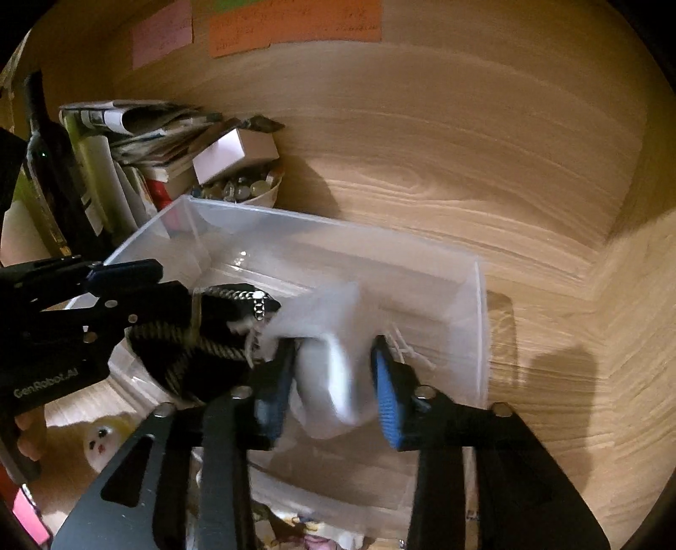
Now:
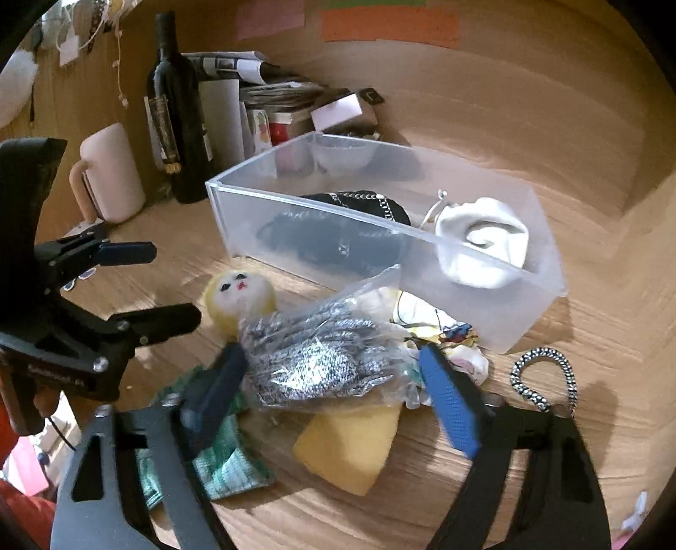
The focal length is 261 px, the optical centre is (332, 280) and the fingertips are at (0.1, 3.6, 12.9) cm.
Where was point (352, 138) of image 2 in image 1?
[222, 203]
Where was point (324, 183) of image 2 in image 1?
[220, 243]
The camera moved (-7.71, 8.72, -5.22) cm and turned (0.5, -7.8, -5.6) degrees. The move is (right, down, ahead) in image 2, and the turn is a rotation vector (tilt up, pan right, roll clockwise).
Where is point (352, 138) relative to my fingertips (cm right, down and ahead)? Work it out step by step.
Same point in image 1: (222, 203)
Lens distortion: too large to triangulate
Depth by eye ≈ 25.6 cm
Right of the camera ≈ 2.2 cm
Down from the camera ≈ -15.5 cm
From the fingertips = (right, down, depth) - fingertips = (2.2, -15.5, 25.6) - (0.1, 3.6, 12.9) = (2.1, -19.1, 12.7) cm
Between the fingers? no
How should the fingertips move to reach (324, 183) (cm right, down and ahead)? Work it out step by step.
Same point in image 1: (220, 243)
Lens distortion: too large to triangulate
Depth by eye ≈ 31.6 cm
Right of the camera ≈ -1.0 cm
Down from the camera ≈ -12.3 cm
From the fingertips = (right, down, depth) - fingertips = (-1.0, -12.3, 31.6) - (0.1, 3.6, 12.9) = (-1.1, -15.9, 18.7) cm
Between the fingers? no
